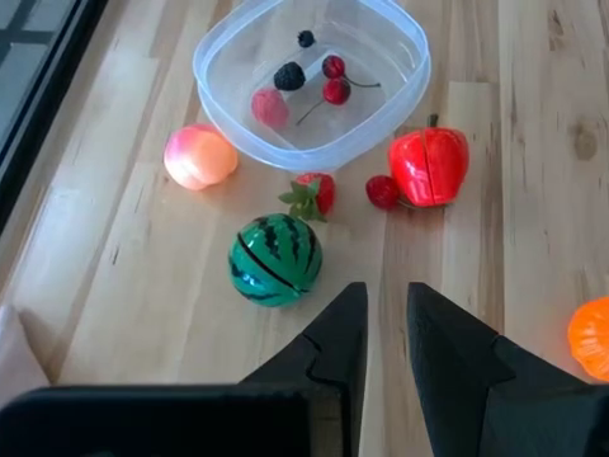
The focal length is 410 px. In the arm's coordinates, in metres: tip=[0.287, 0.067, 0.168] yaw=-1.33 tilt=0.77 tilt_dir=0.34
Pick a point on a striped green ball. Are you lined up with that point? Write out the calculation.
Striped green ball: pixel (275, 258)
Spot straight below the gripper: (399, 370)
Offset right in the picture: about -0.072 m
Offset up in the picture: about 0.061 m
Picture right, in the arm's axes = (cos(yaw), sin(yaw)) = (cos(-1.33), sin(-1.33)) = (0.238, -0.971)
Picture up, in the arm's axes = (-sin(yaw), cos(yaw)) = (0.971, 0.238)
Move = offset right * picture right + offset up * picture up = -0.072 * (0.238, -0.971) + 0.061 * (0.971, 0.238) = (0.042, 0.084) m
Goal = tip + move = (0.287, 0.067) + (0.042, 0.084) = (0.329, 0.151) m
Distance to move = sqrt(0.042^2 + 0.084^2) = 0.094 m
Lined up (within 0.02 m)? 0.094 >= 0.02, so no
